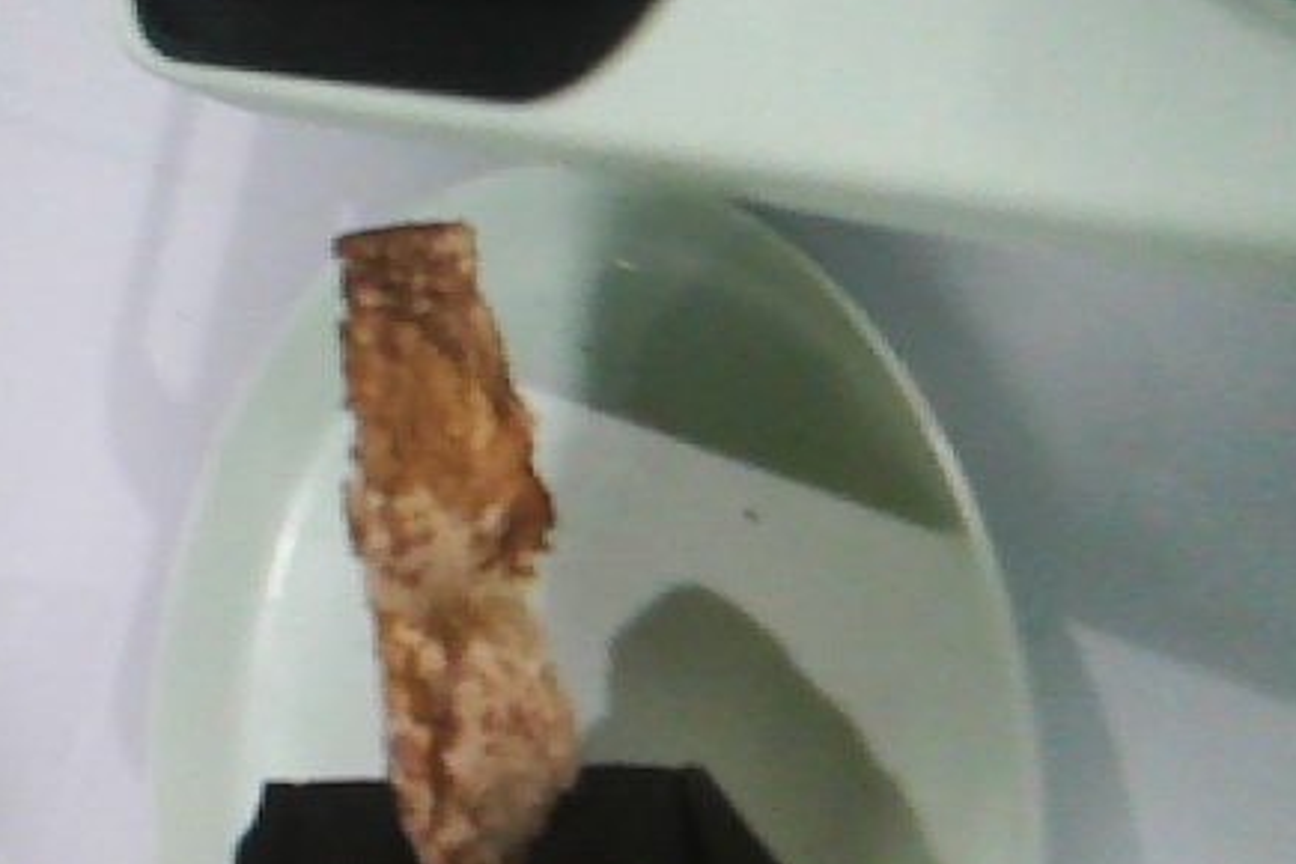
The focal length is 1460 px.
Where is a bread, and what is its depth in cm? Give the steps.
Pixel: (451, 513)
Endpoints: (388, 740), (570, 712)
Span in pixels = √((570 − 388)² + (740 − 712)²) = 184 px
Actual span ≈ 1.6 cm
Distance = focal length × actual span ÷ span in pixels = 1460 × 1.6 ÷ 184 = 12.7 cm
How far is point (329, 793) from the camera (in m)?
0.120
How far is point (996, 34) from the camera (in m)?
0.137
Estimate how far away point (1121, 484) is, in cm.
18.1
